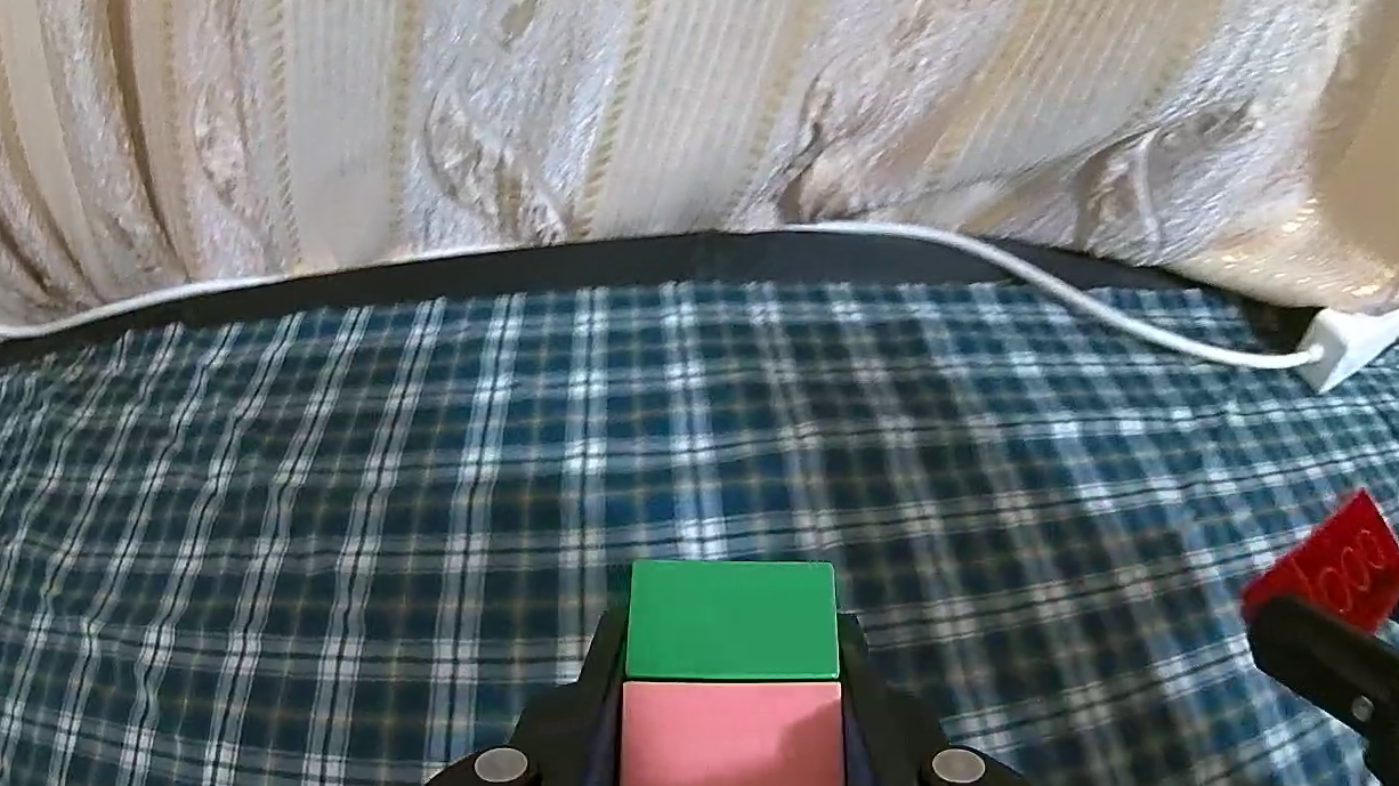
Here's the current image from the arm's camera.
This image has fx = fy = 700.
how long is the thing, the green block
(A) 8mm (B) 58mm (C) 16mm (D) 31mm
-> (D)
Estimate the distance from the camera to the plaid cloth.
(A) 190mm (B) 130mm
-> (A)
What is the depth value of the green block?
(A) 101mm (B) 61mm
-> (A)
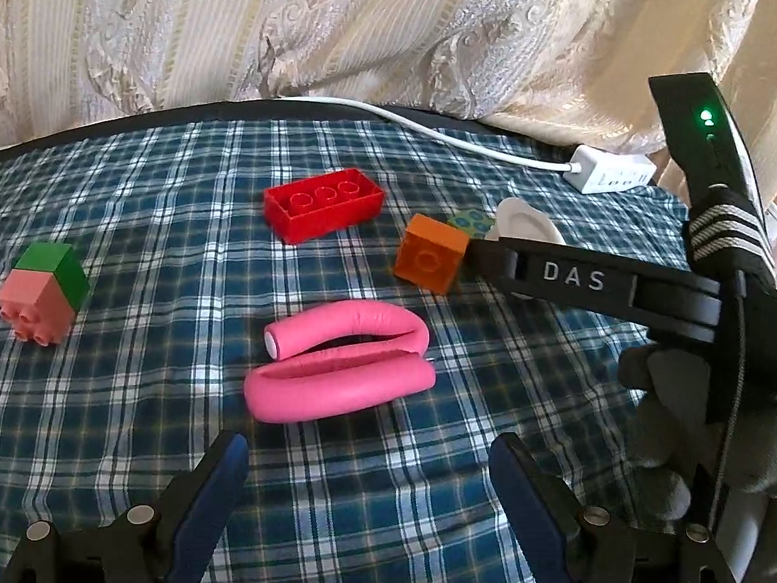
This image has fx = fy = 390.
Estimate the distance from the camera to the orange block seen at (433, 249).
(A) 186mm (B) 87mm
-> (A)
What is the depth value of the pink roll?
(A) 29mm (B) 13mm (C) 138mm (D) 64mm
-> (C)
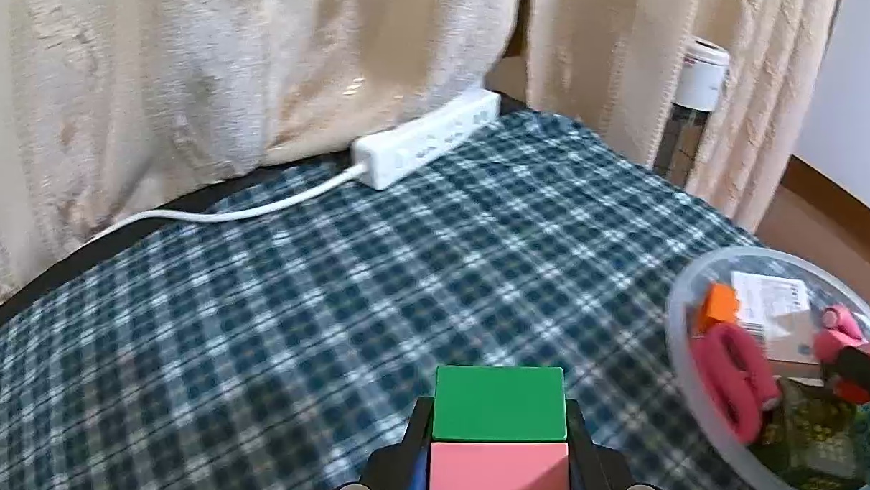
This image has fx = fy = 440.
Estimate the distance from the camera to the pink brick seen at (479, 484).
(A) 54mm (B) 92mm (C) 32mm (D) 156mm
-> (B)
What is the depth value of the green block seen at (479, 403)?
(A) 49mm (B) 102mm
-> (B)
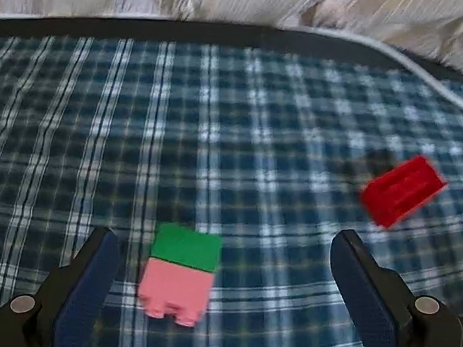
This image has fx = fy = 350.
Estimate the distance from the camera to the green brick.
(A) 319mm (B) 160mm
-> (B)
